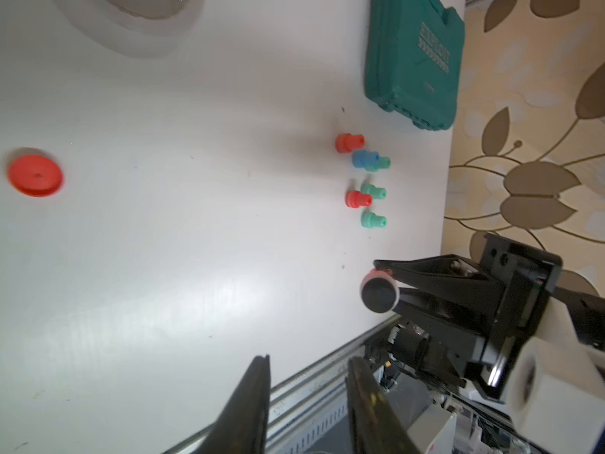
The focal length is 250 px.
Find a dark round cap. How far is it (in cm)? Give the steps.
Pixel: (377, 292)
Edges: (361, 295), (396, 295)
Span in the image = 396 - 361 = 35 px
Physical span ≈ 2.4 cm
Distance = focal length · physical span / span in the image = 250 · 2.4 / 35 = 17.1 cm
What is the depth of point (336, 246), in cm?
39.7
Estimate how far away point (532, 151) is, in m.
0.60
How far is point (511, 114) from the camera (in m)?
0.62
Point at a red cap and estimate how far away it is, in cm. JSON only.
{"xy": [34, 172], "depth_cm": 17.3}
